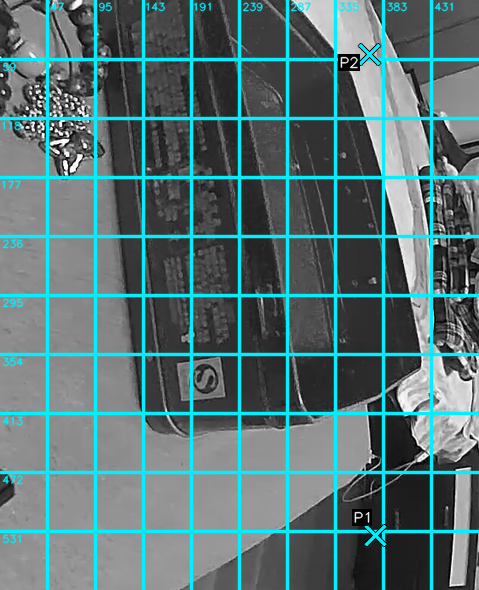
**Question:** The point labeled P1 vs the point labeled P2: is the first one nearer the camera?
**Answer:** no

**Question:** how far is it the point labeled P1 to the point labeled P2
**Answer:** roughly 1665 mm

